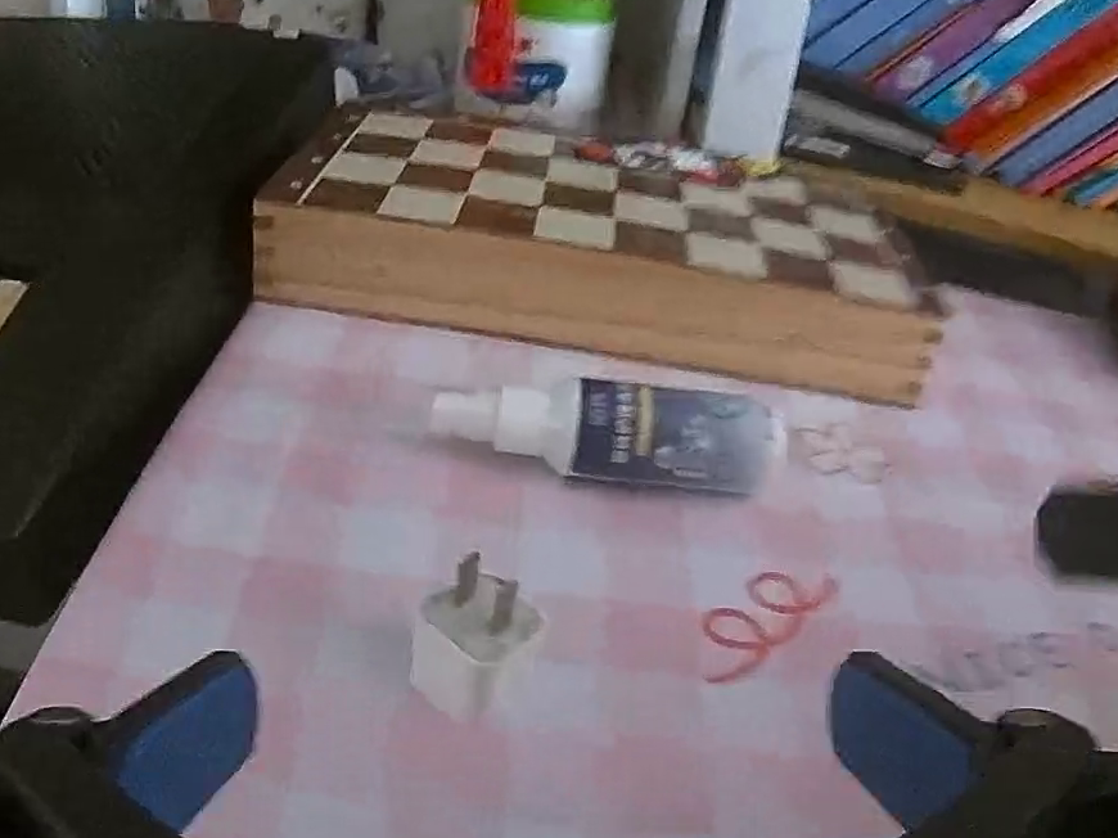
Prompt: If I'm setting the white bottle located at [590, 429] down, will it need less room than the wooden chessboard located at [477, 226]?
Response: Yes.

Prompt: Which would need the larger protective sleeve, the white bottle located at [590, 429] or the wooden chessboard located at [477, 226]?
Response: The wooden chessboard.

